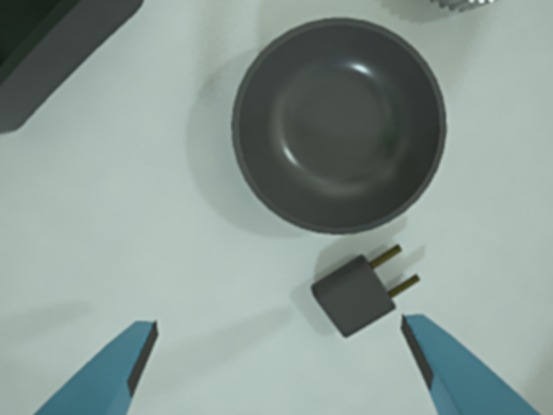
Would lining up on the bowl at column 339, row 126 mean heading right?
Yep.
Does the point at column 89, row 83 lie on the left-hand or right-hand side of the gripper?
Left.
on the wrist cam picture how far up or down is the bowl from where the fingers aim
6.8 centimeters up.
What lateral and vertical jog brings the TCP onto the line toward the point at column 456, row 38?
8.2 centimeters right; 11.0 centimeters up.
